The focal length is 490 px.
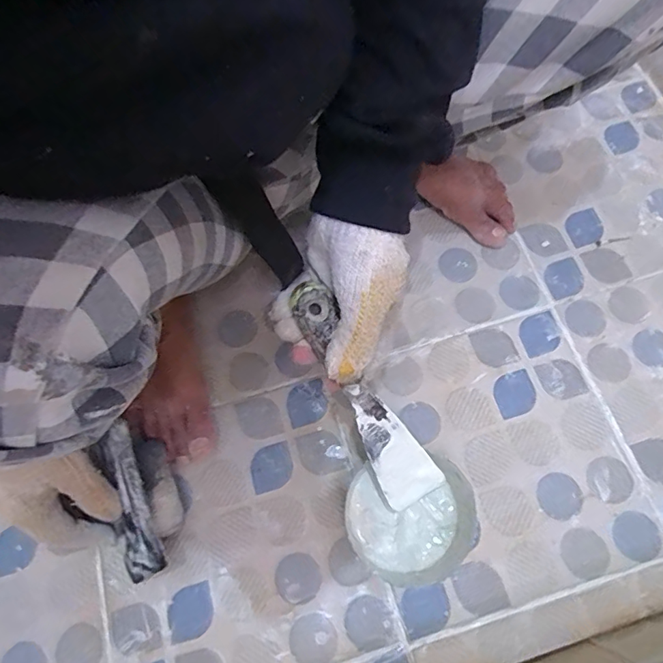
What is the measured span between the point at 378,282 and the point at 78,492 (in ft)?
0.962

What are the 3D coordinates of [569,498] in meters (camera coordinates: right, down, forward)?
(0.218, 0.153, 0.448)

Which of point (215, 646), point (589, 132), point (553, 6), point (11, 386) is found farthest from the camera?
point (589, 132)

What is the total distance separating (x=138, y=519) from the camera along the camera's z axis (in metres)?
0.395

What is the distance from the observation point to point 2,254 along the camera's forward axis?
0.568 feet

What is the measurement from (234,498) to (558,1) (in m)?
0.457

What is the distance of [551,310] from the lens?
1.692 ft

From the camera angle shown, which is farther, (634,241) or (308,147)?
(634,241)

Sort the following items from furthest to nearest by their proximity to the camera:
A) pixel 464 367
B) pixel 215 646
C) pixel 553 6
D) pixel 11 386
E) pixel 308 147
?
pixel 464 367 > pixel 215 646 > pixel 308 147 > pixel 553 6 > pixel 11 386

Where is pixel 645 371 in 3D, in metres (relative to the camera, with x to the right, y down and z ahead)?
(0.316, 0.040, 0.491)

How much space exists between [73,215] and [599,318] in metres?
0.499

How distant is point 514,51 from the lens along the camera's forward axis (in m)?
0.320

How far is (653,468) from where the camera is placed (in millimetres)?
455

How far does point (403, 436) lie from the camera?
37.9 centimetres

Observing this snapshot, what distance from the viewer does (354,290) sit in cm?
30.3

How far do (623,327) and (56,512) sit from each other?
560 millimetres

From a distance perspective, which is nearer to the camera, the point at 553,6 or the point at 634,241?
the point at 553,6

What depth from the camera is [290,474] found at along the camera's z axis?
1.546 ft

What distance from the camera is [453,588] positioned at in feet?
1.410

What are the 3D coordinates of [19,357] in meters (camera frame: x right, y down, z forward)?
(-0.109, 0.009, 0.171)

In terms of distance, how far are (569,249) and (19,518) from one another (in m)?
0.580

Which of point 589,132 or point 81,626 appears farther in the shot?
point 589,132

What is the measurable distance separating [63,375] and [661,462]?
0.502 meters
